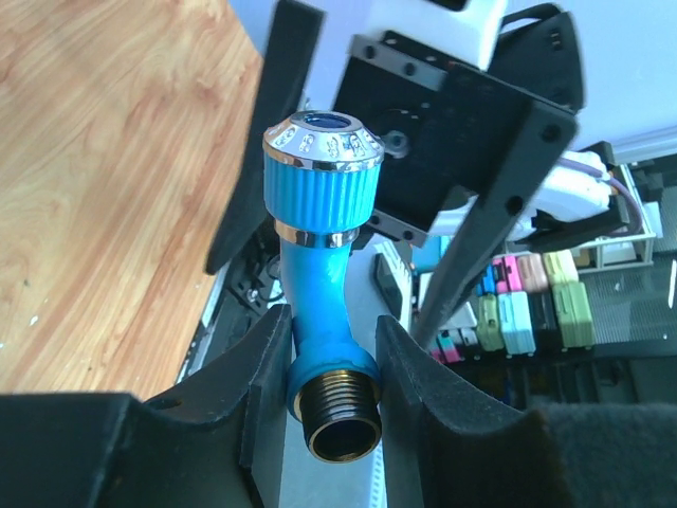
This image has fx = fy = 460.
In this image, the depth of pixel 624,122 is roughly 718 mm.
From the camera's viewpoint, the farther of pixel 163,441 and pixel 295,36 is pixel 295,36.
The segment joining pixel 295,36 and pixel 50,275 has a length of 249 mm.
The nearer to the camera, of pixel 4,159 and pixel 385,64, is pixel 385,64.
